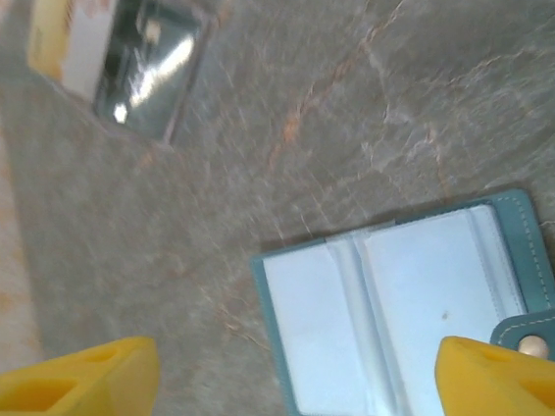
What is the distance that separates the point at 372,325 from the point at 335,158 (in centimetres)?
9.0

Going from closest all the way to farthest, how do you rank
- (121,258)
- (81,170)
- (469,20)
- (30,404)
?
(30,404) → (469,20) → (121,258) → (81,170)

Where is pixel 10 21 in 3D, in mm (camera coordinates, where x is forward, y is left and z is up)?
(550, 373, 261)

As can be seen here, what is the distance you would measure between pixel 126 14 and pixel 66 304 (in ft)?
1.253

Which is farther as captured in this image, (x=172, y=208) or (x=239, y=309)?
(x=172, y=208)

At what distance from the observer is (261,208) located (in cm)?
25.0

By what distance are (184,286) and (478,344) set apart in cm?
26.4

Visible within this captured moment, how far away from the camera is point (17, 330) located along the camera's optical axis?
61.1 centimetres

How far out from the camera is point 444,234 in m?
0.165

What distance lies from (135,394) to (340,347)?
143 mm

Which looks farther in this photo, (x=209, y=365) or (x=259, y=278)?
(x=209, y=365)

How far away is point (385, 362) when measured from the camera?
0.616ft

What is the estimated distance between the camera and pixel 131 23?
0.259m

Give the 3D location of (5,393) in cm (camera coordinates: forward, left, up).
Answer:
(6.8, 4.7, -3.2)

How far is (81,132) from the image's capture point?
1.382ft

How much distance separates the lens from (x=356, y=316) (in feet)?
0.648

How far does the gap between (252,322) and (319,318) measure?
6.7cm

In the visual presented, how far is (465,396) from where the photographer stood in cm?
7.7

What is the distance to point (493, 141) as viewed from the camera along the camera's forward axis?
157mm

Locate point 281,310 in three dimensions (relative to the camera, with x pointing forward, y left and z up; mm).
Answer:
(231, -3, -62)

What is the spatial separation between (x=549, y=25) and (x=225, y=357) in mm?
274

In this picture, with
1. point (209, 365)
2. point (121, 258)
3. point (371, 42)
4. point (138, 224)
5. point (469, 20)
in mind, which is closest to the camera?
point (469, 20)

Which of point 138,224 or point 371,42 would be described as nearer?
point 371,42
